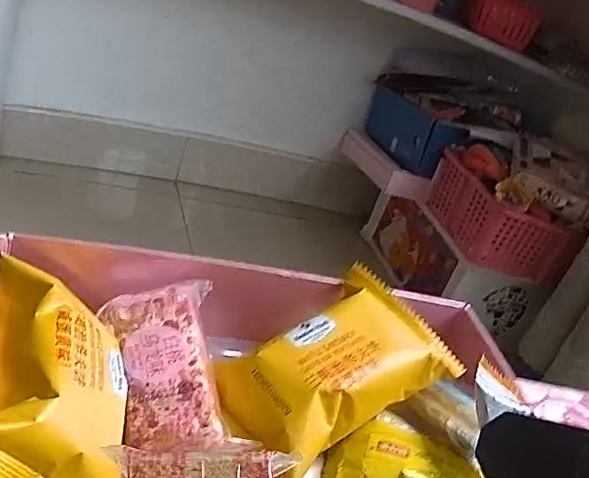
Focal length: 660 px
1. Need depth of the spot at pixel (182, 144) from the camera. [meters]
1.157 meters.
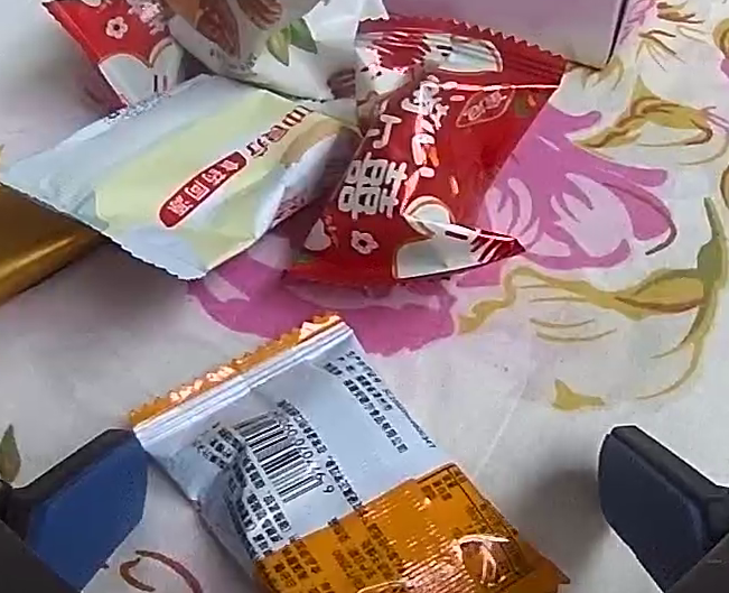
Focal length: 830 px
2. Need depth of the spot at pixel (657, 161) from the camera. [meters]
0.218 meters.
